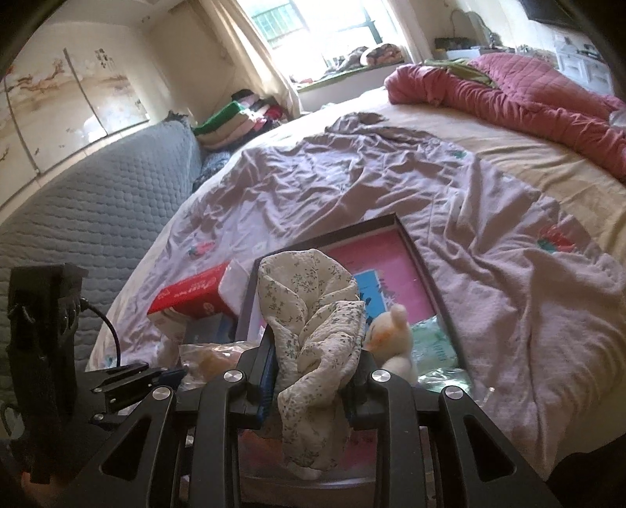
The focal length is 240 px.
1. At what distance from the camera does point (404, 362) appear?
5.2 in
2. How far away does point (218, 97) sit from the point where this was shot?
82.2 in
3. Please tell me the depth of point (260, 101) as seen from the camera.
79.8 in
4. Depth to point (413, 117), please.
26.7 in
